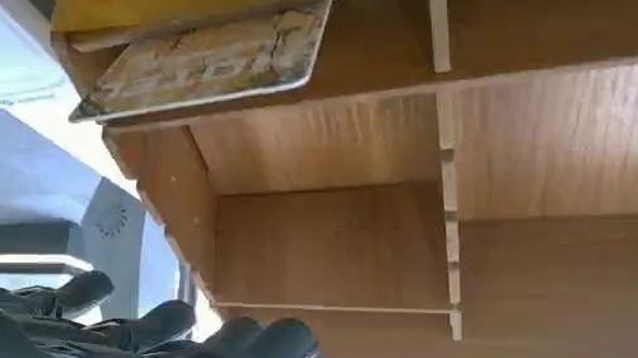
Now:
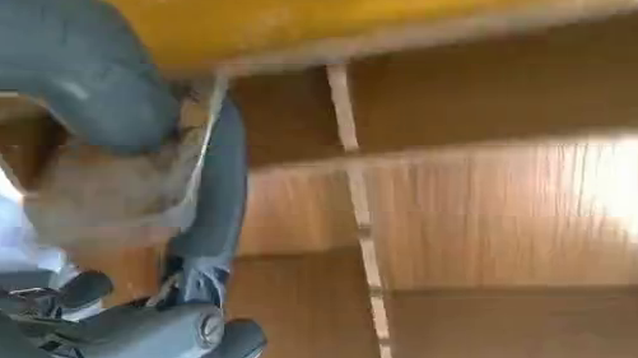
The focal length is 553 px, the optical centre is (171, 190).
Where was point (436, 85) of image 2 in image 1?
[533, 5]
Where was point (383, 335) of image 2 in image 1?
[454, 259]
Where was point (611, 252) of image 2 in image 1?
out of view
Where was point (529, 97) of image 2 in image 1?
[635, 13]
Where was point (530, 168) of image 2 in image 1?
[608, 94]
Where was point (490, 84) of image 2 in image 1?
[593, 2]
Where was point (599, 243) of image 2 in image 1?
out of view
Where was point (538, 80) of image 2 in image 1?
out of view
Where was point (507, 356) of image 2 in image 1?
[568, 281]
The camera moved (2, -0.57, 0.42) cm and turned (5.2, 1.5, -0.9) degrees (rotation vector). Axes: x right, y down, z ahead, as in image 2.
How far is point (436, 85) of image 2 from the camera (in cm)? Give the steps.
In image 1: (533, 5)
Lens distortion: small
Without the rotation = (533, 5) rotated by (-5.2, -1.5, 0.9) degrees = (506, 67)
Shift in x = 506 - 436 = 70 px
Pixels from centre = 506 - 171 = 335 px
Depth = (focal length · move right - pixels from centre · move ahead) / shift = (553 · 2 - 335 · 0.42) / 70 = (1106 - 140.7) / 70 = 965.3 / 70 = 13.8 cm
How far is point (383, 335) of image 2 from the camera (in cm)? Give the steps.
In image 1: (454, 259)
Lens distortion: small
Without the rotation = (454, 259) rotated by (-5.2, -1.5, 0.9) degrees = (439, 314)
Shift in x = 439 - 383 = 56 px
Pixels from centre = 439 - 171 = 268 px
Depth = (focal length · move right - pixels from centre · move ahead) / shift = (553 · 2 - 268 · 0.42) / 56 = (1106 - 112.56) / 56 = 993.44 / 56 = 17.7 cm
